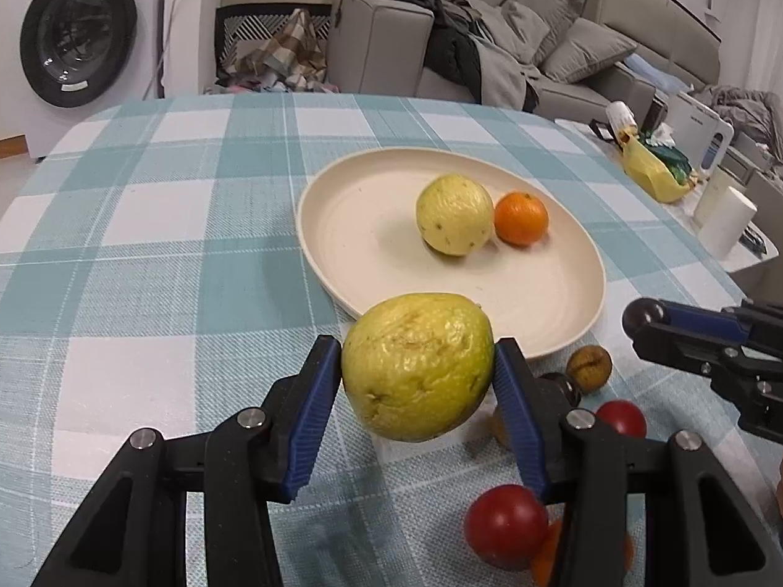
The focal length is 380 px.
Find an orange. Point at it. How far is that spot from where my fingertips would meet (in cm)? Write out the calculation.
Where the fingertips would meet: at (414, 343), depth ≈ 13.1 cm
Orange: at (520, 214), depth ≈ 24.8 cm
Ahead = object depth − fingertip depth = 24.8 − 13.1 = 11.7 cm
Right of the fingertips ≈ 7.1 cm
Down from the fingertips ≈ -5.5 cm
Distance = √(ahead² + right² + down²) = √(11.7² + 7.1² + (-5.5)²) = 14.7 cm
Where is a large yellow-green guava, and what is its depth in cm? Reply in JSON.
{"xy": [417, 359], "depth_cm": 9.9}
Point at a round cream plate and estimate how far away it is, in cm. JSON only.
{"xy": [541, 295], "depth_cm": 23.2}
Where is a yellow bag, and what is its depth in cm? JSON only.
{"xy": [640, 164], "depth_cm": 65.5}
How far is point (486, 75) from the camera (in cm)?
108.8
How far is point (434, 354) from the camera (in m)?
0.100
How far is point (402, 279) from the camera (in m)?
0.216
